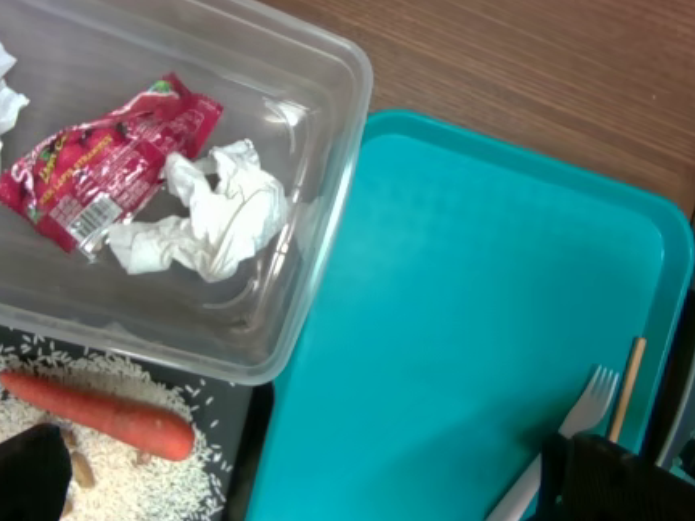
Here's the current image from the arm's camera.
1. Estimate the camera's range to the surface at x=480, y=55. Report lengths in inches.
15.6 inches from the camera.
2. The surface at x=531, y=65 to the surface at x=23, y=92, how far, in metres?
Estimated: 0.358 metres.
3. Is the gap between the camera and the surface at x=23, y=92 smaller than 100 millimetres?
no
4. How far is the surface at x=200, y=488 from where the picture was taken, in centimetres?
36.0 centimetres.
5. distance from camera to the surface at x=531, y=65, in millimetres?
The camera is 405 millimetres from the surface at x=531, y=65.
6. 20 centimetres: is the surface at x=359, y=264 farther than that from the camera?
yes
